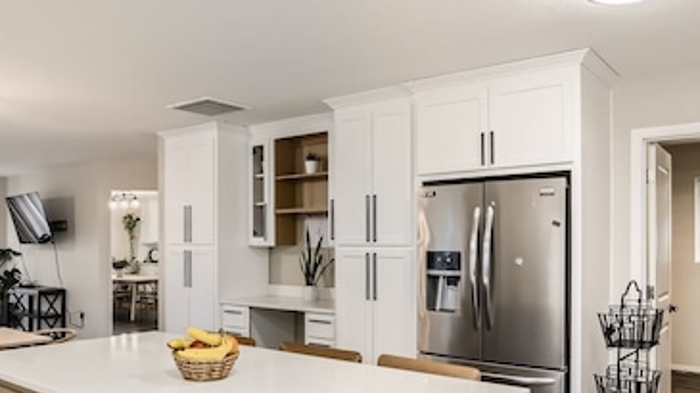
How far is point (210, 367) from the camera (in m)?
2.113
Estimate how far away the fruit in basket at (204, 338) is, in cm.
218.9
